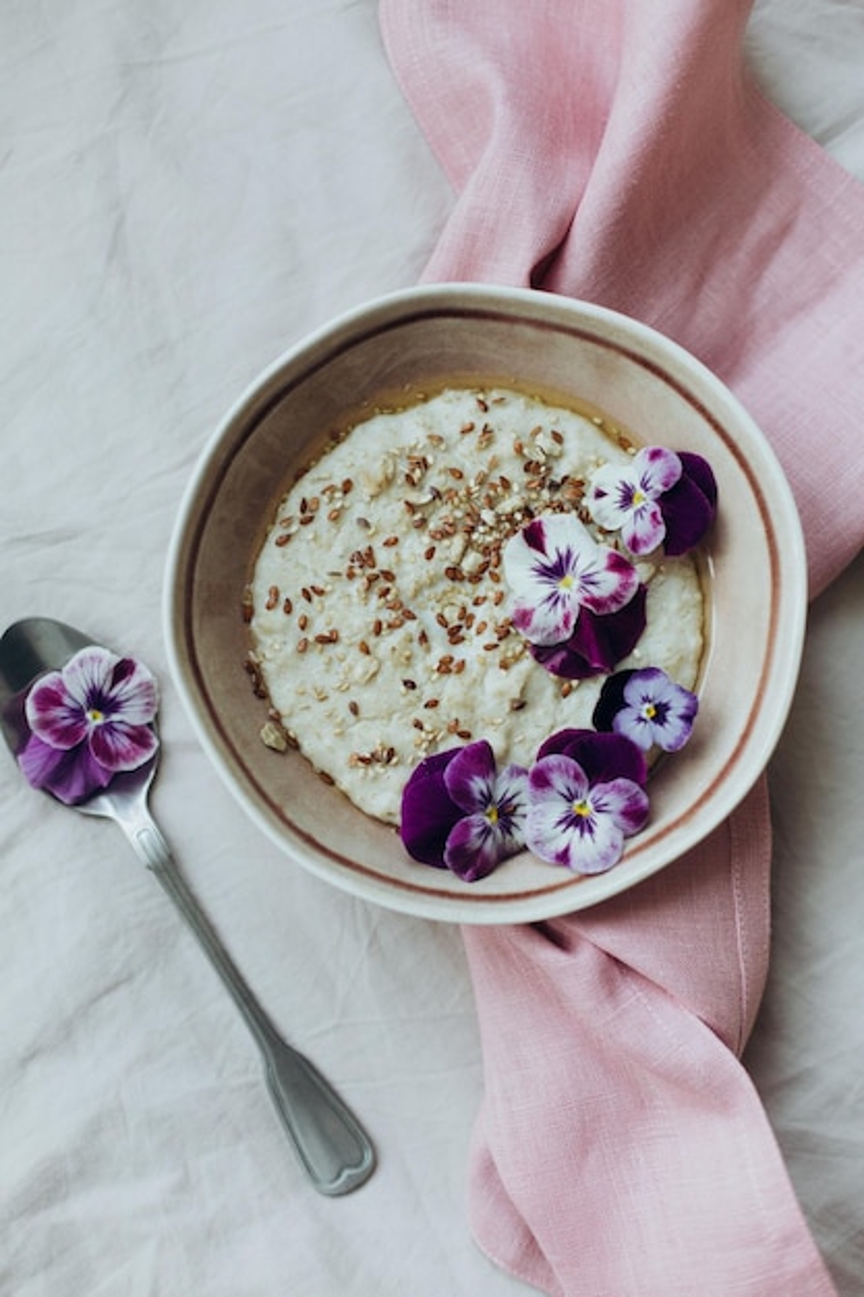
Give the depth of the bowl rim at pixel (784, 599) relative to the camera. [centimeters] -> 49.2
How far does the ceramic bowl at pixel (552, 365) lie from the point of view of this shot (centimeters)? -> 51.4
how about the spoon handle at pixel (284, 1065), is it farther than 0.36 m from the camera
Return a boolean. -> true
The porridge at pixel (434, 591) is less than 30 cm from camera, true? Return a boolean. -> false
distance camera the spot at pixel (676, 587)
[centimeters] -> 51.4
